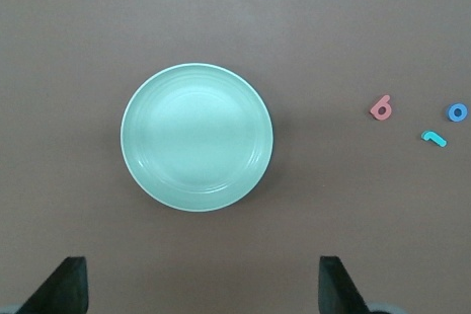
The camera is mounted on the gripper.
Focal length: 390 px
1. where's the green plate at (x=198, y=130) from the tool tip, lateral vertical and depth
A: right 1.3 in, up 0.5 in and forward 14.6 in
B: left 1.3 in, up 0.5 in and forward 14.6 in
B
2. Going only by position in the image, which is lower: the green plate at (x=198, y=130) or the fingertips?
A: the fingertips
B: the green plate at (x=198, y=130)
A
